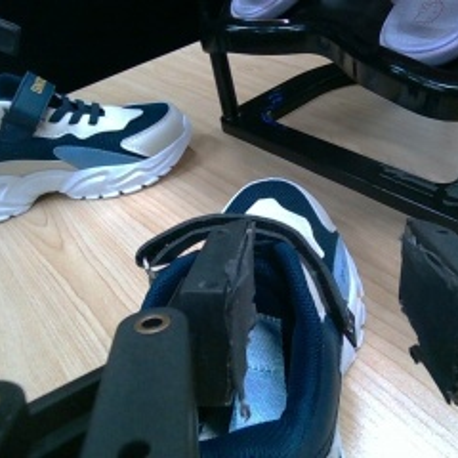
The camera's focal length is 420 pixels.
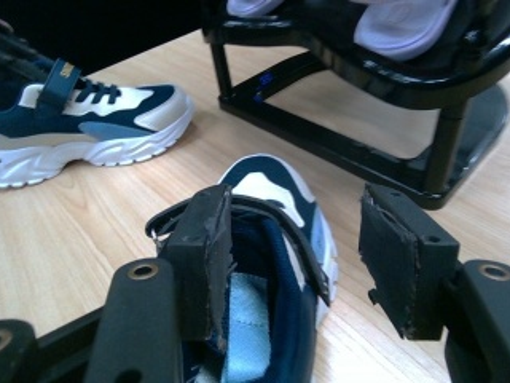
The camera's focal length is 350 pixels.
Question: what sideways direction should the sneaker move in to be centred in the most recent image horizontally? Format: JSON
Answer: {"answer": "right"}

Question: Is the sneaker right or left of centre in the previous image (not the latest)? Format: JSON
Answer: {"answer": "left"}

